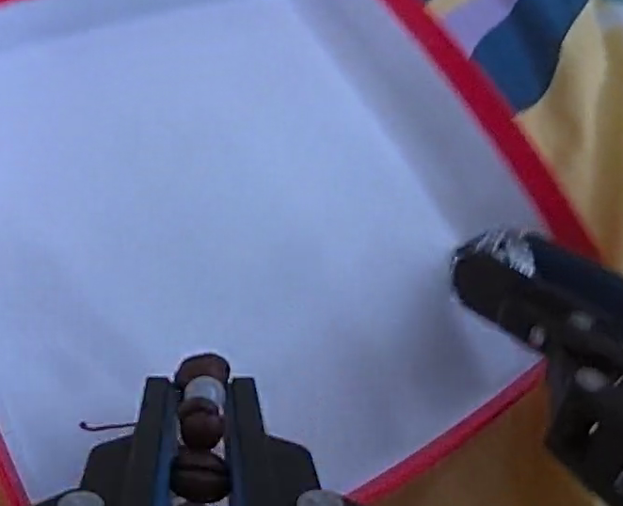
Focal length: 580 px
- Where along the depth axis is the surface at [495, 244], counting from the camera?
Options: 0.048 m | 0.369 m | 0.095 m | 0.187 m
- 0.187 m
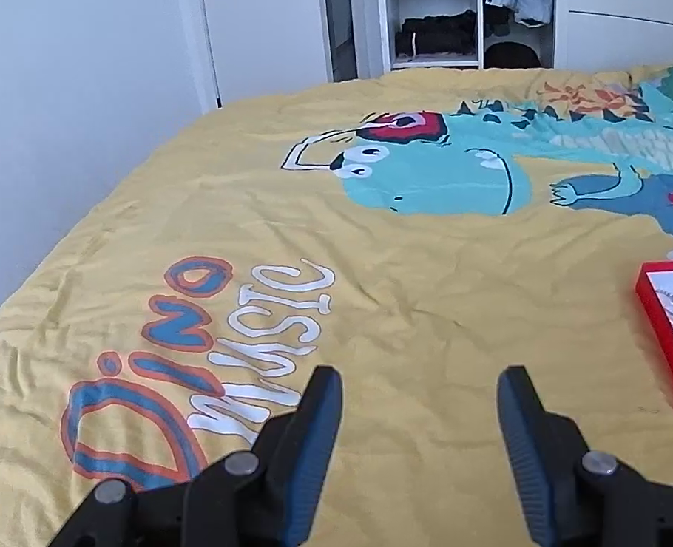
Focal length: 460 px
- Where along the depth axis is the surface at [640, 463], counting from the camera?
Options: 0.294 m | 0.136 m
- 0.294 m
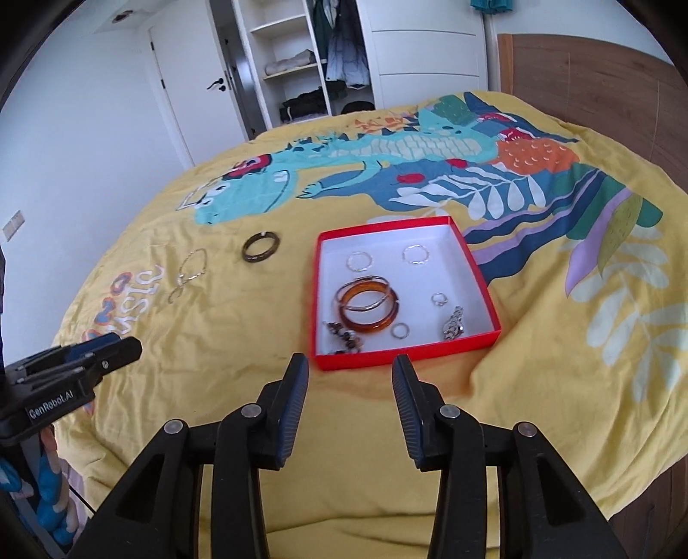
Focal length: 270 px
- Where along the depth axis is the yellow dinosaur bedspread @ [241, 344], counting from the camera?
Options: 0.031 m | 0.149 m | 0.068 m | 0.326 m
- 0.326 m
